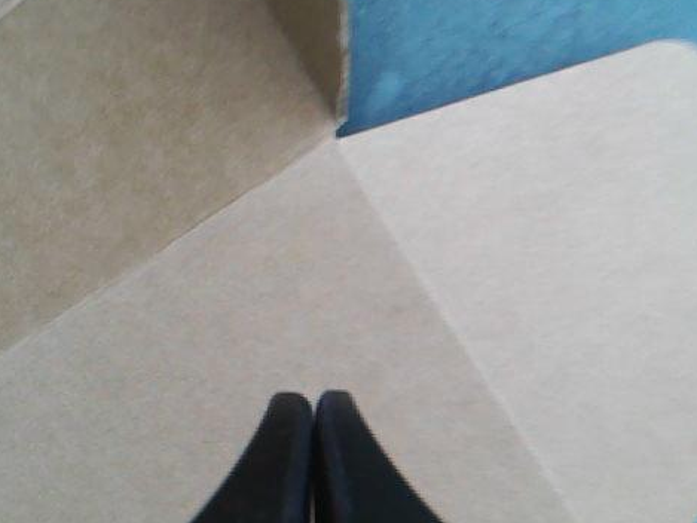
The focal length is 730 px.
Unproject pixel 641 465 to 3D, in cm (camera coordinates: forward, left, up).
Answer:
(24.8, -9.4, -6.6)

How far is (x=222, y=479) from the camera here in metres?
0.230

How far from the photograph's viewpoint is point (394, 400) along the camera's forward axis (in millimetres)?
227

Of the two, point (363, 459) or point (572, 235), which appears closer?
point (363, 459)

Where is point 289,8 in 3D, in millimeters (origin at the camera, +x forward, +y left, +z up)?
(192, 16, 67)

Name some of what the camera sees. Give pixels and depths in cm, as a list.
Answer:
- box (124, 303): 21.5 cm

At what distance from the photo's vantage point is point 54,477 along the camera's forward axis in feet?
0.742

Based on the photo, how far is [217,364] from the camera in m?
0.221

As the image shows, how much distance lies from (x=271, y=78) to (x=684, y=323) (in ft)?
0.492

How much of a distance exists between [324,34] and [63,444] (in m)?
0.146

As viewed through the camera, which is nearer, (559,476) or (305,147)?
(305,147)

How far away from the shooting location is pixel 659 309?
241 millimetres

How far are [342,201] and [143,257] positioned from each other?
0.200ft

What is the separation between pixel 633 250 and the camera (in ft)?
0.780

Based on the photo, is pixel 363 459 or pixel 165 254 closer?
pixel 363 459

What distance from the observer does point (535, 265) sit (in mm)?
230

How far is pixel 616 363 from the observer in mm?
243

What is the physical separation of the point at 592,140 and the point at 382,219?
70 mm
